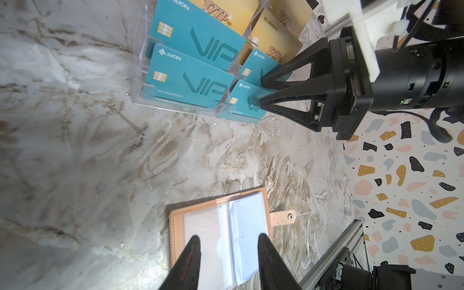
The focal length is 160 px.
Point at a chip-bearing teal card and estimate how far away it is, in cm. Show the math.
Location: (186, 28)
Endpoints: (154, 14), (240, 49)
Span in the image = √((240 - 154)² + (49 - 14)²) = 93 px
Actual span ≈ 8.4 cm
Depth = focal length · actual span / span in the image = 160 · 8.4 / 93 = 14.5 cm
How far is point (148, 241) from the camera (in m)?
0.151
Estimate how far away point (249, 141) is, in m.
0.262
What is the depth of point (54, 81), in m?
0.125
